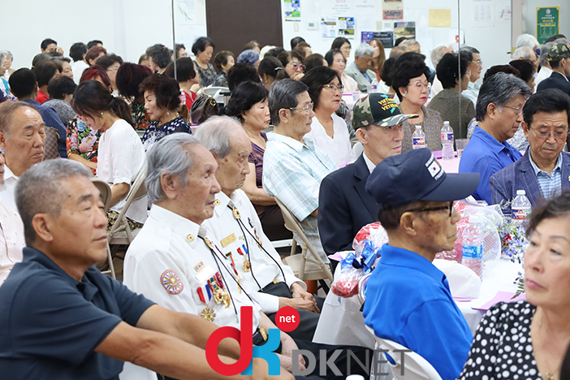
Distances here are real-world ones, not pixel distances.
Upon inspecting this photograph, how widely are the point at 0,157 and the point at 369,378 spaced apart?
197 centimetres

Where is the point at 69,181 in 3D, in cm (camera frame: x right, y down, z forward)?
(-61, -2, 174)

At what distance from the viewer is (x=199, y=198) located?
2347mm

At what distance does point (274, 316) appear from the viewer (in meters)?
2.80

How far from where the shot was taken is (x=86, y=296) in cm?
176

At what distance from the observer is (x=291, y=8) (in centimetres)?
1130

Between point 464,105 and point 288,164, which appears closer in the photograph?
point 288,164

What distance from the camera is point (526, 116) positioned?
338cm

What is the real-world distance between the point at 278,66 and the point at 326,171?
3.33m

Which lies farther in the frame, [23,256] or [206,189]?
[206,189]

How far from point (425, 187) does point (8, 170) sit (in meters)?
2.68

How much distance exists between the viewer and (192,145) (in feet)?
7.81

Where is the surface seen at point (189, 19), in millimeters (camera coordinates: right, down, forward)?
(-1600, -2853, 10220)

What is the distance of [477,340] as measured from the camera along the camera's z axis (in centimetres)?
155

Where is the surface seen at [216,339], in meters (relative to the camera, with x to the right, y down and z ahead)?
(-0.23, 0.50, 2.05)

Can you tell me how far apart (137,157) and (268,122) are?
3.45ft

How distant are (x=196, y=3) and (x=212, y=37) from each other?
1.00 metres

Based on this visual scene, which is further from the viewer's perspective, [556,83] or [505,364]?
[556,83]

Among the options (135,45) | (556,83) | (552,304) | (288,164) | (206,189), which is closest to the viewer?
(552,304)

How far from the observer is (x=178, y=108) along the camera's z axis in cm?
534

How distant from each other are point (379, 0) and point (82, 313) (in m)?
9.95

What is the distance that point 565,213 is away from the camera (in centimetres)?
147

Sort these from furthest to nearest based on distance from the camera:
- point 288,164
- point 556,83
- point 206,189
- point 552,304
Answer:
1. point 556,83
2. point 288,164
3. point 206,189
4. point 552,304
